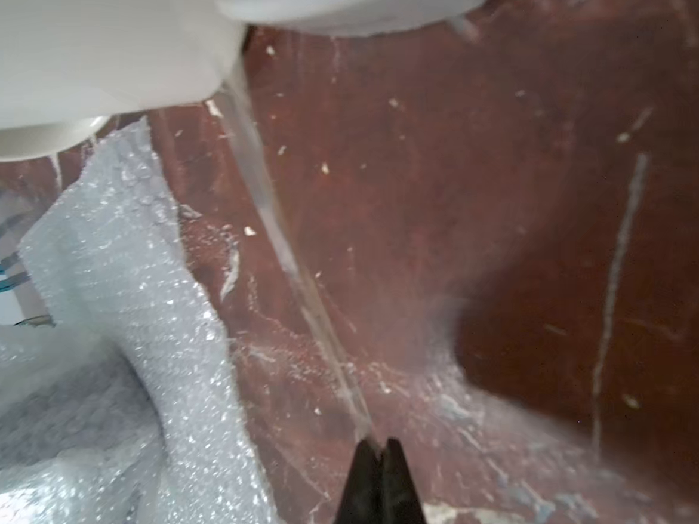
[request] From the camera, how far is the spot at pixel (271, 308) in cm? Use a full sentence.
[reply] The spot at pixel (271, 308) has a depth from the camera of 15.4 cm.
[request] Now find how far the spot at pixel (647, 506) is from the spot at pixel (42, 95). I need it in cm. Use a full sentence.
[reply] A string stretched from the spot at pixel (42, 95) to the spot at pixel (647, 506) would measure 14.5 cm.
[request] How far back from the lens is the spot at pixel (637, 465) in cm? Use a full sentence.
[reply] Seen from the camera, the spot at pixel (637, 465) lies at a depth of 7.9 cm.
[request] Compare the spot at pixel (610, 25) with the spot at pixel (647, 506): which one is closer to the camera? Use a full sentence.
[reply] Looking at the spot at pixel (610, 25) and the spot at pixel (647, 506), the camera sits closer to the spot at pixel (610, 25).
